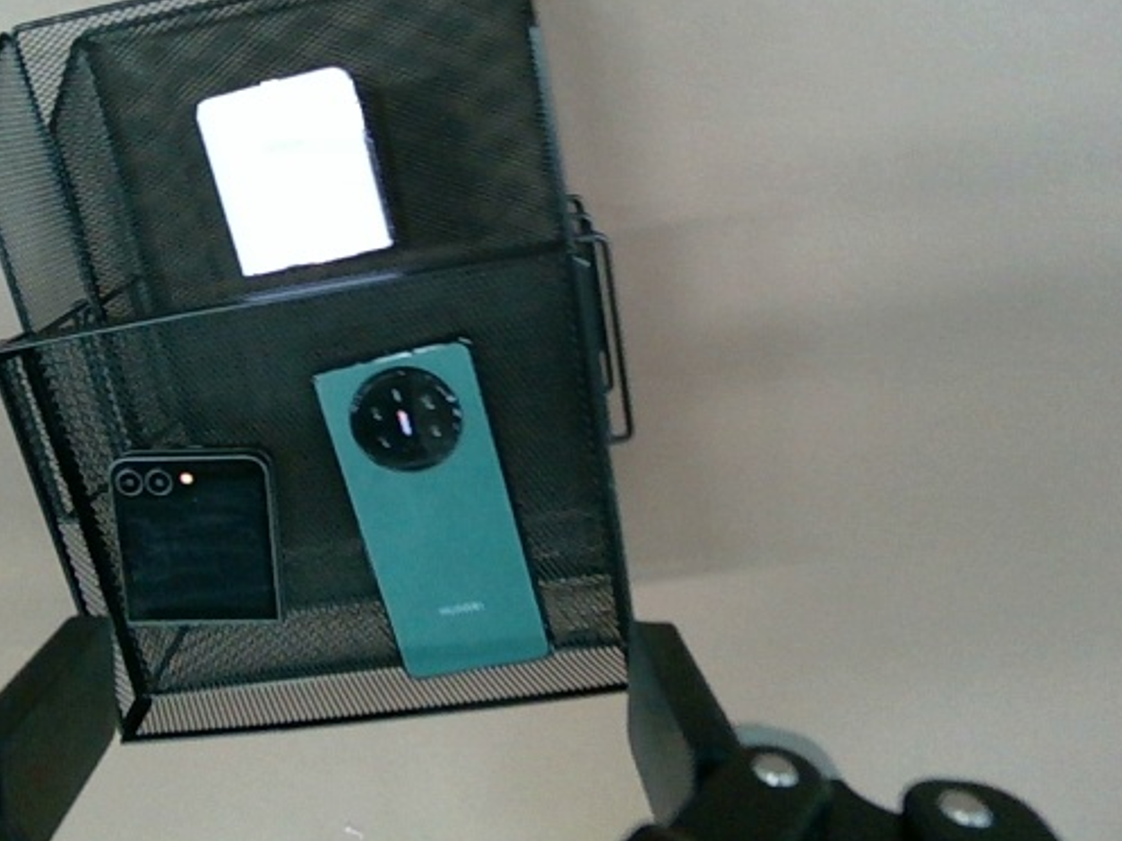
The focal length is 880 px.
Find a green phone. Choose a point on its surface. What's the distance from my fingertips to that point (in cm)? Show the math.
Where the fingertips would meet: at (380, 643), depth ≈ 16.4 cm
Green phone: at (433, 512), depth ≈ 37.9 cm
Ahead = object depth - fingertip depth = 37.9 - 16.4 = 21.5 cm
Right of the fingertips ≈ 0.9 cm
Down from the fingertips ≈ 2.1 cm
Total distance = sqrt(ahead^2 + right^2 + down^2) = sqrt(21.5^2 + 0.9^2 + 2.1^2) = 21.6 cm
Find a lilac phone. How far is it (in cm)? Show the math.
Position in the image: (292, 170)
Edge pixels: (218, 193), (371, 152)
Size in pixels = sqrt((371 - 218)^2 + (193 - 152)^2) = 158 px
Real size ≈ 7.6 cm
Distance from the camera = focal length * real size / size in pixels = 880 * 7.6 / 158 = 42.3 cm
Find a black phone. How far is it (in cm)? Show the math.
Position in the image: (188, 536)
Edge pixels: (120, 545), (269, 533)
Size in pixels = sqrt((269 - 120)^2 + (545 - 533)^2) = 149 px
Real size ≈ 7.0 cm
Distance from the camera = focal length * real size / size in pixels = 880 * 7.0 / 149 = 41.3 cm
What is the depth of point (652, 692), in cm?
13.0
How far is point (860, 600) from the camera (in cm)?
52.3
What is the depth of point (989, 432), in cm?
48.9
